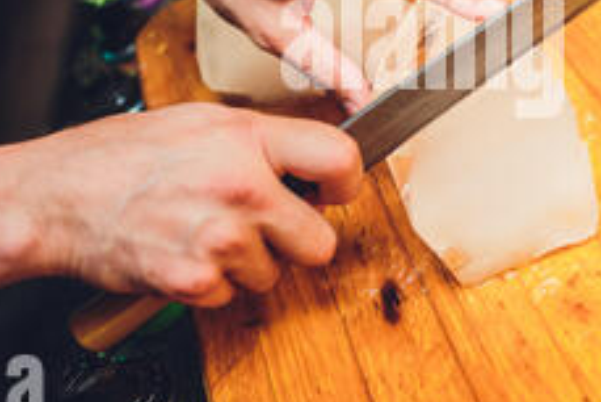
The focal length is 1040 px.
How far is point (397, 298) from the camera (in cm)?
51.8
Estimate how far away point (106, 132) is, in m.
0.464
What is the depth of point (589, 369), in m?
0.472
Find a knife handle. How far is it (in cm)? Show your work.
Pixel: (140, 308)
Opposite edges: (74, 340), (318, 185)
Apparent span = √((318 - 74)² + (340 - 185)²) = 289 px
Physical span ≈ 13.5 cm
Depth = focal length × physical span / apparent span = 1040 × 13.5 / 289 = 48.6 cm
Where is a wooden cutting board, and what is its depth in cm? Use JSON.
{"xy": [597, 298], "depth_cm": 49.2}
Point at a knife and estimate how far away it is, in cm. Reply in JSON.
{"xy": [471, 53], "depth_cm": 47.4}
